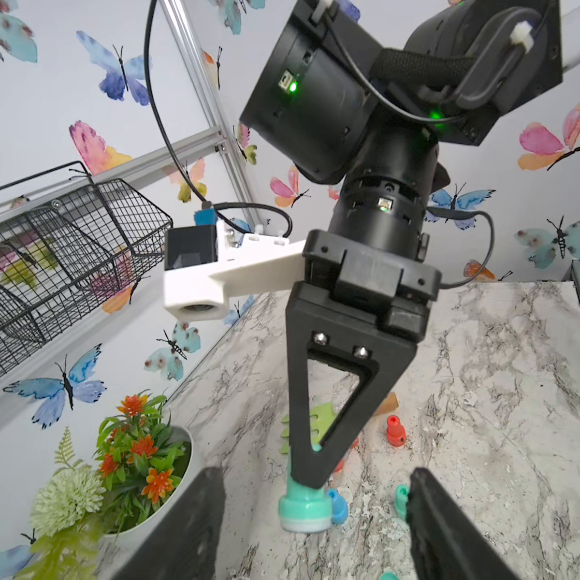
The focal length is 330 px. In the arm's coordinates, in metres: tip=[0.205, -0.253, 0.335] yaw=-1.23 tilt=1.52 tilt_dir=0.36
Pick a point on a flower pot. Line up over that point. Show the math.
Flower pot: pixel (120, 544)
Spot straight below the gripper: below the picture
Gap right in the picture ≈ -0.279 m
Gap up in the picture ≈ 0.119 m
Picture right, in the arm's axes = (cos(yaw), sin(yaw)) = (cos(-1.23), sin(-1.23)) = (0.334, -0.942)
Picture up, in the arm's axes = (-sin(yaw), cos(yaw)) = (0.942, 0.334)
Move = gap right × picture right + gap up × picture up = -0.279 × (0.334, -0.942) + 0.119 × (0.942, 0.334) = (0.019, 0.303) m
New position = tip + move = (0.205, -0.253) + (0.019, 0.303) = (0.224, 0.050) m
Distance to move = √(0.019² + 0.303²) = 0.304 m
Lined up to begin with (within 0.02 m)? 0.304 ≥ 0.02, so no
